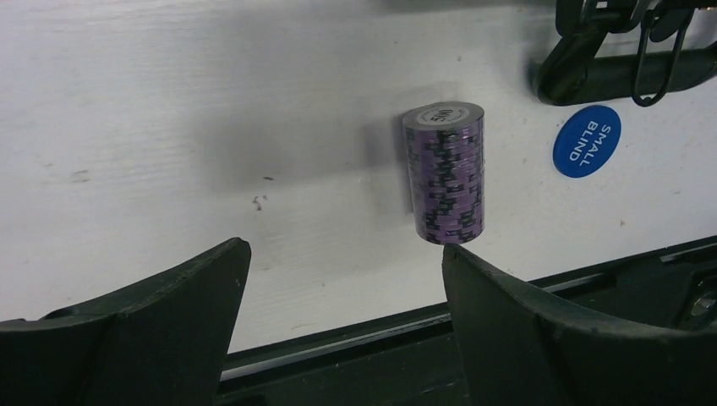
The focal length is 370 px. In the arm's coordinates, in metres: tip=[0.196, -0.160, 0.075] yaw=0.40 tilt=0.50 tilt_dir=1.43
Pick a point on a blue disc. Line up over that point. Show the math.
Blue disc: pixel (588, 135)
Spot straight below the gripper: (316, 187)
Offset right in the image ≈ 0.177 m
Offset up in the image ≈ 0.018 m
Image right, in the arm's axes = (cos(yaw), sin(yaw)) = (cos(0.40), sin(0.40)) = (0.921, 0.389)
Image up, in the arm's axes = (-sin(yaw), cos(yaw)) = (-0.389, 0.921)
Move = offset right × image right + offset up × image up = 0.177 × (0.921, 0.389) + 0.018 × (-0.389, 0.921) = (0.156, 0.085) m
Target = tip + move = (0.196, -0.160) + (0.156, 0.085) = (0.352, -0.075) m
Distance to move = √(0.156² + 0.085²) = 0.178 m
Lined up before moving (within 0.02 m)? 0.178 ≥ 0.02, so no
